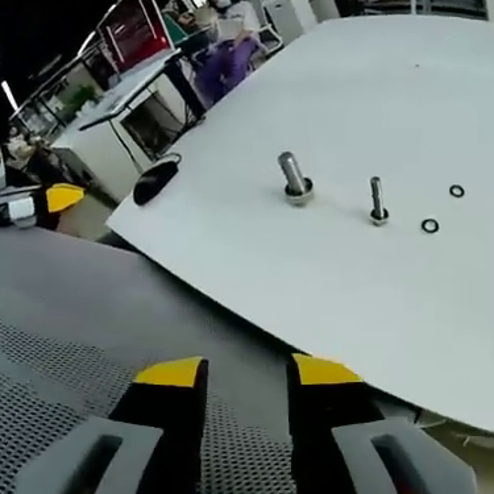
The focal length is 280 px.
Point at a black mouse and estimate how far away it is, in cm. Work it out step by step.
Position in the image: (160, 174)
Opposite edges: (133, 200), (173, 160)
Size in the image = √((173 − 133)² + (200 − 160)²) = 57 px
Actual size ≈ 11.5 cm
Distance = focal length × actual size / size in the image = 280 × 11.5 / 57 = 56.5 cm
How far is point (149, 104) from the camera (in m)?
2.412
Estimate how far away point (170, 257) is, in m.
0.392
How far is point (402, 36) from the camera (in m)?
0.550
